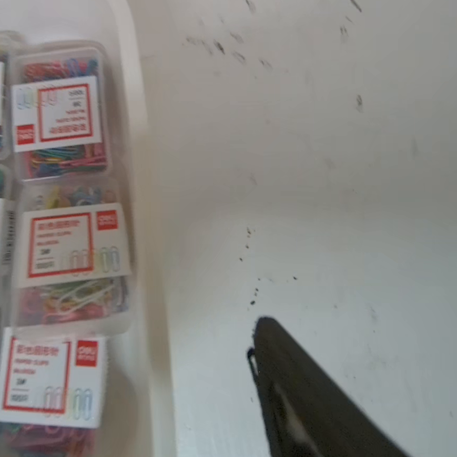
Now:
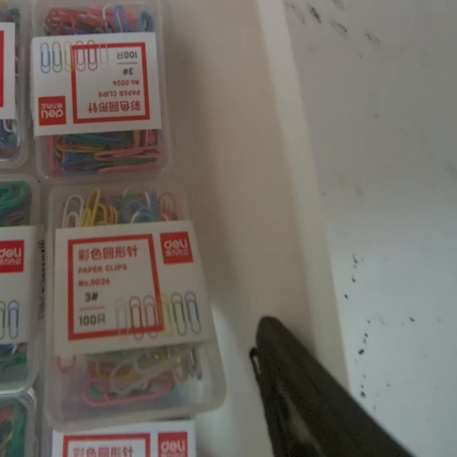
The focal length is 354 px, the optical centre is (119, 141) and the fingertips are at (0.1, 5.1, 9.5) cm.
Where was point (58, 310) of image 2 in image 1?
[22, 260]
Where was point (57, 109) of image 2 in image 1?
[29, 133]
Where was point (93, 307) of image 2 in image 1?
[46, 258]
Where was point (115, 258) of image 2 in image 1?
[63, 227]
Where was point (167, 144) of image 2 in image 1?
[107, 153]
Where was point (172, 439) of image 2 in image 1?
[86, 345]
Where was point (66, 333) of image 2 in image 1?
[26, 273]
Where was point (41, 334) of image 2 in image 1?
[7, 273]
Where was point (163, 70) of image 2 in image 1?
[104, 101]
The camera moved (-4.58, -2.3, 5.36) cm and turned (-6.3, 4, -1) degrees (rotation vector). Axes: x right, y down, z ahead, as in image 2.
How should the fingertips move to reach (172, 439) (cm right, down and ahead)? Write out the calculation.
Match in image 1: (86, 345)
Lens distortion: small
Without the rotation = (86, 345) rotated by (6.3, -4, 1) degrees = (60, 297)
Parallax in y = 297 - 439 = -142 px
Pixels from centre = 297 - 141 = 156 px
Depth = (focal length * move down - pixels from centre * move ahead) / parallax = (354 * (-2.3) - 156 * 5.36) / (-142) = (-814.2 - 836.16) / (-142) = -1650.36 / (-142) = 11.6 cm
Right of the camera ≈ 1.7 cm
Down from the camera ≈ 9.1 cm
From the fingertips = (right, down, depth) - fingertips = (1.7, 9.1, 11.6) - (0.1, 5.1, 9.5) = (1.6, 4.0, 2.1) cm
Between the fingers? no
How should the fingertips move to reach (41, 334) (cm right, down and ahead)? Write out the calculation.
Match in image 1: (7, 273)
Lens distortion: small
Without the rotation = (7, 273) rotated by (6.3, -4, 1) degrees = (-18, 231)
Parallax in y = 231 - 334 = -103 px
Pixels from centre = 231 - 141 = 90 px
Depth = (focal length * move down - pixels from centre * move ahead) / parallax = (354 * (-2.3) - 90 * 5.36) / (-103) = (-814.2 - 482.4) / (-103) = -1296.6 / (-103) = 12.6 cm
Right of the camera ≈ -2.8 cm
Down from the camera ≈ 6.4 cm
From the fingertips = (right, down, depth) - fingertips = (-2.8, 6.4, 12.6) - (0.1, 5.1, 9.5) = (-2.9, 1.3, 3.1) cm
Between the fingers? no
